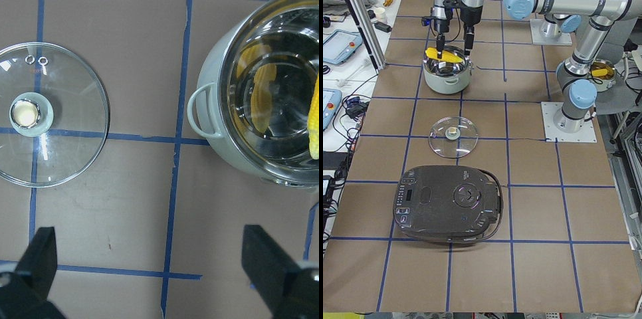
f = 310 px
In this image, the lid seen at column 26, row 114 sits on the gripper's left.
The remaining forward travel before the fingers are even with the lid seen at column 26, row 114 is 30.6 cm.
